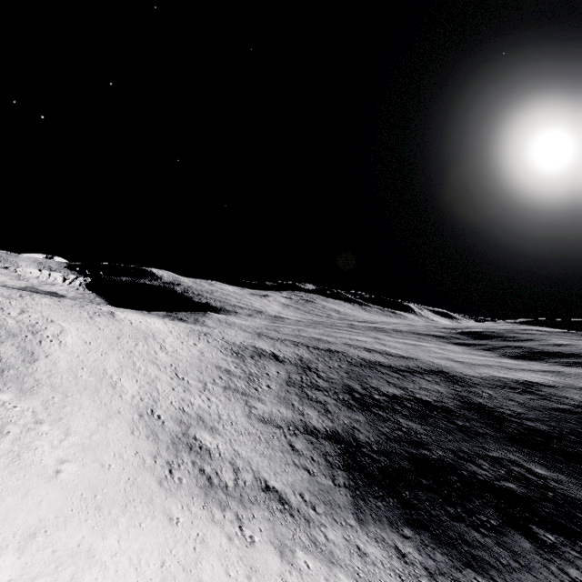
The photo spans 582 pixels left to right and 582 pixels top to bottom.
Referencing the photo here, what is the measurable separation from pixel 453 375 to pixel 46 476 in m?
78.0

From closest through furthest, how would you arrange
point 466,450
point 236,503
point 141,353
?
1. point 236,503
2. point 466,450
3. point 141,353

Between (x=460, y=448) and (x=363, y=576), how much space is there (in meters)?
26.1

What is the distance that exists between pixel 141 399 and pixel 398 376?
54741 mm

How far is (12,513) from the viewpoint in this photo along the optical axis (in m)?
16.0

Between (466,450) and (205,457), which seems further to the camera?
(466,450)

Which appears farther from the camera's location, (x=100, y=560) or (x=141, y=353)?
(x=141, y=353)

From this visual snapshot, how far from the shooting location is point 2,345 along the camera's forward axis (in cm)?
3073

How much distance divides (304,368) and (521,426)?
3903cm

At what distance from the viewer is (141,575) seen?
1608 centimetres

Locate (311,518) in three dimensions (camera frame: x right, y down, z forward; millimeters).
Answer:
(1914, 21307, 27219)

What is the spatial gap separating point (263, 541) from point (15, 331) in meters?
35.3

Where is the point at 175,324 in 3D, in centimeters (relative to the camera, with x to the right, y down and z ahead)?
(-2943, 843, 7388)

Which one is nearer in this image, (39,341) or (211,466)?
(211,466)

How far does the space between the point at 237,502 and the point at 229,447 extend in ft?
23.2

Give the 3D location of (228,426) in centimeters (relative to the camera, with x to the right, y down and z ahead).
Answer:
(-783, 1698, 3659)

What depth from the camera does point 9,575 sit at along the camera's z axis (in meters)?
12.9

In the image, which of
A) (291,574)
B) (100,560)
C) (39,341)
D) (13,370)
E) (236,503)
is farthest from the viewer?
(39,341)

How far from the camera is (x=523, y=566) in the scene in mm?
24422

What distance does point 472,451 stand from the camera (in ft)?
132

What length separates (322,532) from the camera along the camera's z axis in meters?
25.9

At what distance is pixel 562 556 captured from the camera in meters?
25.3

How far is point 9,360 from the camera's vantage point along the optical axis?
95.8 feet
